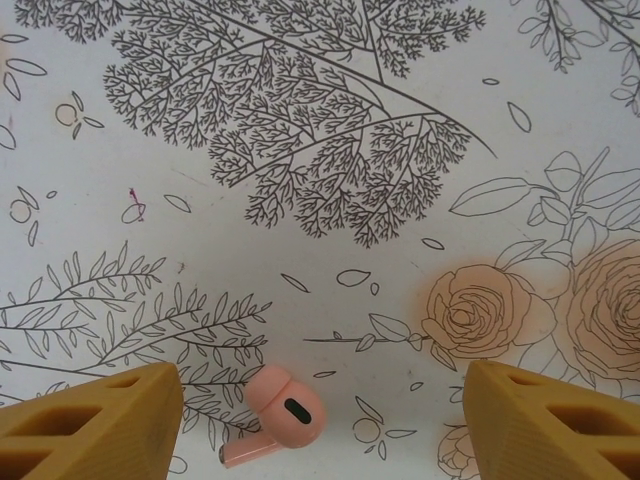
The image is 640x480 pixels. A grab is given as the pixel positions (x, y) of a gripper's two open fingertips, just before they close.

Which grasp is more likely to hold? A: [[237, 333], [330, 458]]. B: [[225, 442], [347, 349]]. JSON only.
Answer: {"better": "B", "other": "slips"}

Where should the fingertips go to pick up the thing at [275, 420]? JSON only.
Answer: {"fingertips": [[239, 443], [334, 351]]}

